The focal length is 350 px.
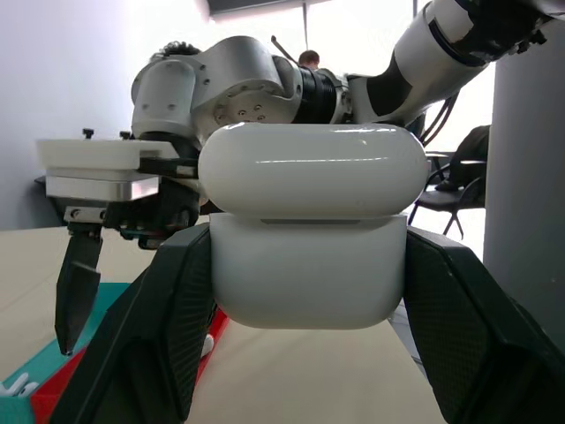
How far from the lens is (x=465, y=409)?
0.209 feet

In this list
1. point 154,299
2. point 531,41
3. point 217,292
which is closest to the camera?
point 154,299

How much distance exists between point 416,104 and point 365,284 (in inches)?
10.55

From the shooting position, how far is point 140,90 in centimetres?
23.1

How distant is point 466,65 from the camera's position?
0.855ft

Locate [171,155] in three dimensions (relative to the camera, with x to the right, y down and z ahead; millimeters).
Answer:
(-63, -33, 200)

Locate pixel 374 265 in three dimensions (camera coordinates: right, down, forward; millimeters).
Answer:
(22, 13, 84)

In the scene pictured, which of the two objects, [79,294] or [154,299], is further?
[79,294]

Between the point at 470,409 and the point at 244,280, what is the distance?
0.053 m

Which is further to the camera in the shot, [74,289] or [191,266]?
[74,289]

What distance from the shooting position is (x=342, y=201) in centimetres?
7.8

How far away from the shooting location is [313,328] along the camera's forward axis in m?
0.089

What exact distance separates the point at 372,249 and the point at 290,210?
0.072ft

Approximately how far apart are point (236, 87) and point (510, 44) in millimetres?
192

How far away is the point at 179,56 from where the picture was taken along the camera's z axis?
0.254 m

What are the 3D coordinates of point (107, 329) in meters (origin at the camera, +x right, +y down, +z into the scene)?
(-0.031, 0.021, 0.061)

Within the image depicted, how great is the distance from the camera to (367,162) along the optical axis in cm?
7.7

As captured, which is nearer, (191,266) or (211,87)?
(191,266)

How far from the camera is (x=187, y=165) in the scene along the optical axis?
0.646ft

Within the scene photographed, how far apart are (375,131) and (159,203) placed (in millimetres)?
164

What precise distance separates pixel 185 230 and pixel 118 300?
0.030 meters

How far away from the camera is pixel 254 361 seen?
274 mm

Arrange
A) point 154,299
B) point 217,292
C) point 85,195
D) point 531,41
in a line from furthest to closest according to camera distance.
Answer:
point 531,41, point 85,195, point 217,292, point 154,299
